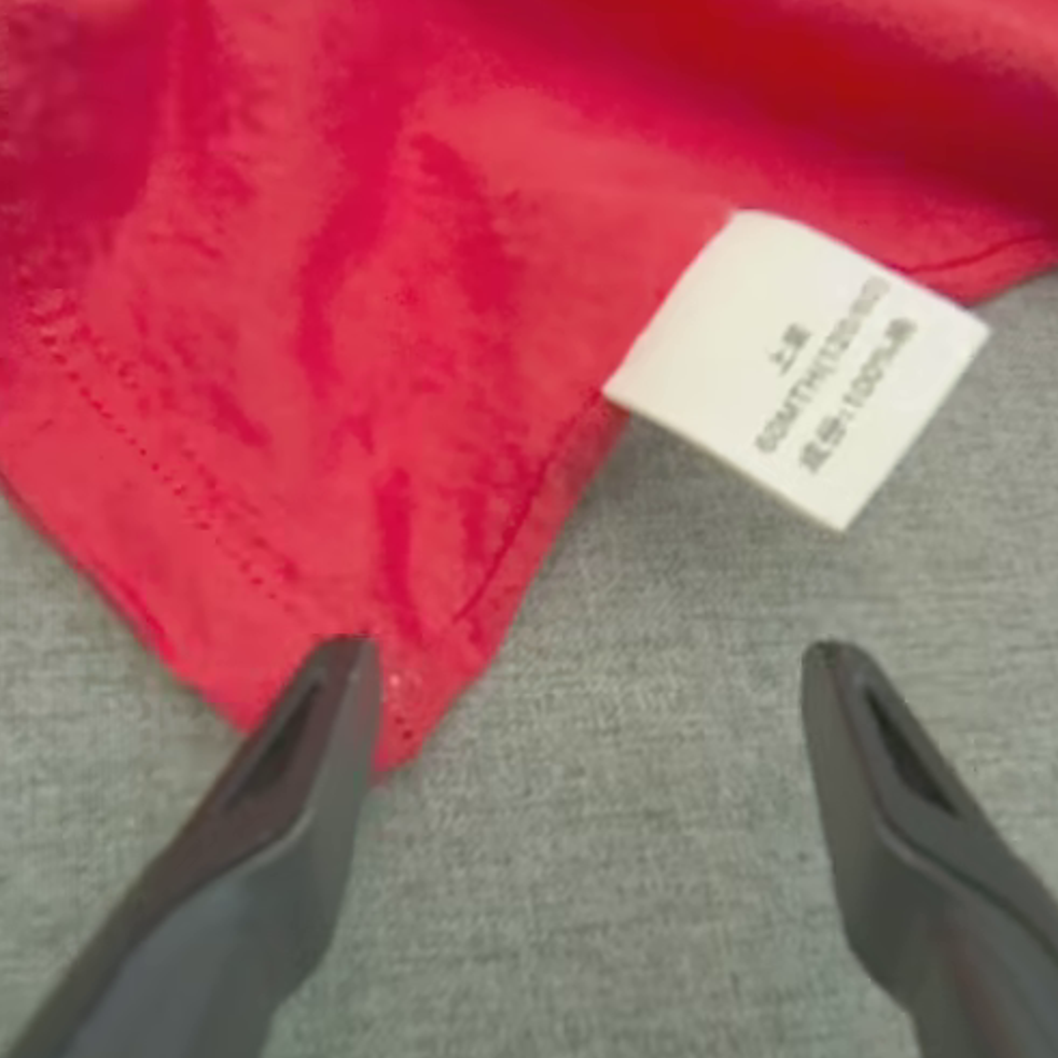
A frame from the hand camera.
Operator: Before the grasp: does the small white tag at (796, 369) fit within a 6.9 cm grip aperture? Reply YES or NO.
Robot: YES
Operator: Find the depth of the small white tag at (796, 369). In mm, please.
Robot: About 104 mm from the camera.
